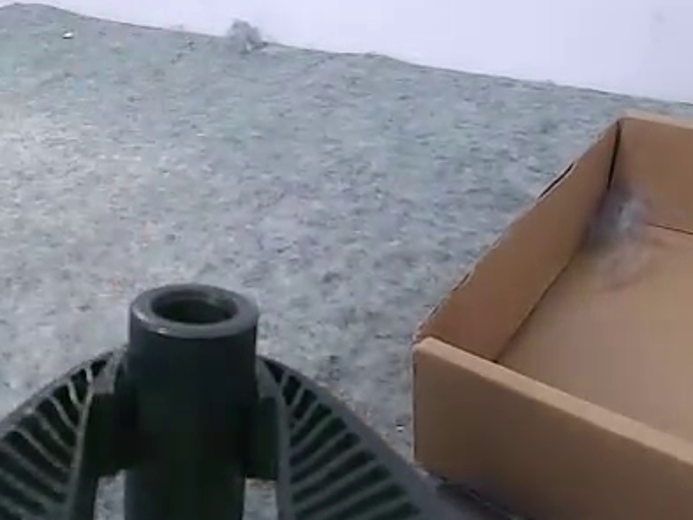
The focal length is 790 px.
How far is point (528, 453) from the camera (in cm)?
17.7
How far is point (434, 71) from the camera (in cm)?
47.1
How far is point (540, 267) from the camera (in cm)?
25.3
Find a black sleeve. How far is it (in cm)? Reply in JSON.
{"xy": [187, 418], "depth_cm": 11.1}
